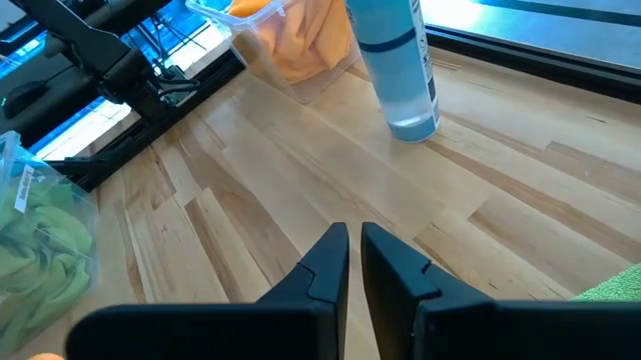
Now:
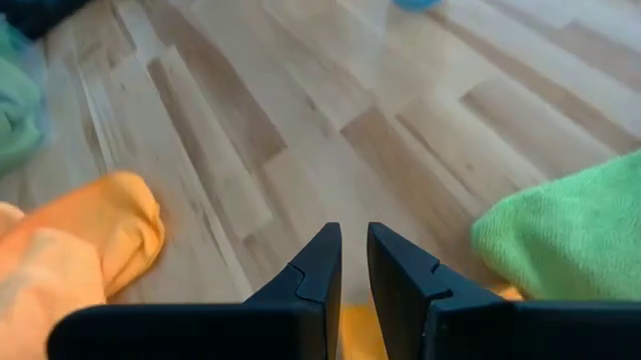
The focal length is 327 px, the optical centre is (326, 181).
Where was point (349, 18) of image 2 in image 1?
[358, 153]
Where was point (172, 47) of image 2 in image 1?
[207, 188]
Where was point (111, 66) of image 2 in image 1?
[154, 209]
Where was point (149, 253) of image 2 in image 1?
out of view
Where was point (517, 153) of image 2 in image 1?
[534, 268]
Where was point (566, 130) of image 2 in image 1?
[574, 242]
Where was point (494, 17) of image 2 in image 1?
[484, 143]
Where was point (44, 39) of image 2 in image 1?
[98, 191]
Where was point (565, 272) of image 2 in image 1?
out of view
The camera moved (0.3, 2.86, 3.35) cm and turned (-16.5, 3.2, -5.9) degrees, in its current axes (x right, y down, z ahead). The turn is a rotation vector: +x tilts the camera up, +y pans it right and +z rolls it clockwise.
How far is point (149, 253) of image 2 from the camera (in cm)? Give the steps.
Same point in image 1: out of view, so can't triangulate
Depth by eye ≈ 28.4 cm
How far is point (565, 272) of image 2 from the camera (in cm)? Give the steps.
Same point in image 1: out of view, so can't triangulate
Depth by eye ≈ 18.3 cm
